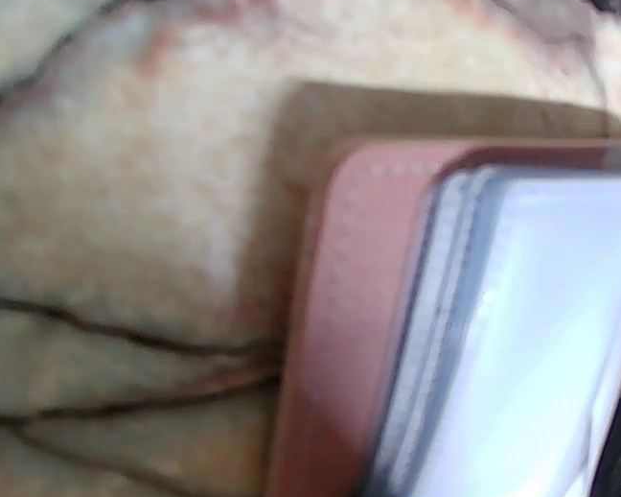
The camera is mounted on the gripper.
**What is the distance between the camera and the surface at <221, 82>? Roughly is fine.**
around 0.06 metres

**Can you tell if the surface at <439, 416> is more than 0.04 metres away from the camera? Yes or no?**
yes

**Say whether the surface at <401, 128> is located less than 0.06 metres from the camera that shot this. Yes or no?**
no

